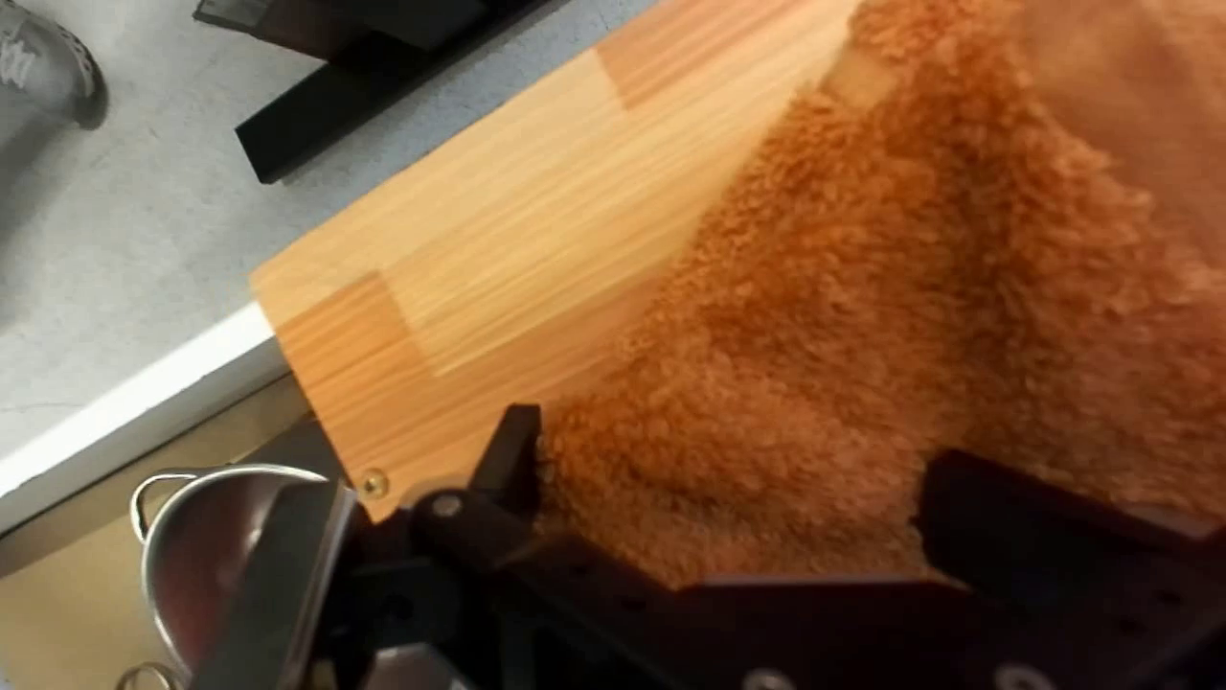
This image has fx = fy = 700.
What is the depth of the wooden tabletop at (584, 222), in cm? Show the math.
Actual span ~ 14.6 cm
Edge pixels: (310, 405), (834, 57)
Span in pixels = sqrt((834 - 310)**2 + (405 - 57)**2) = 629 px
Distance = focal length * actual span / span in pixels = 700 * 14.6 / 629 = 16.2 cm
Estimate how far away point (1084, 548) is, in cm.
9.4
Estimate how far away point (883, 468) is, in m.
0.137
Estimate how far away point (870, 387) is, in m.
0.137
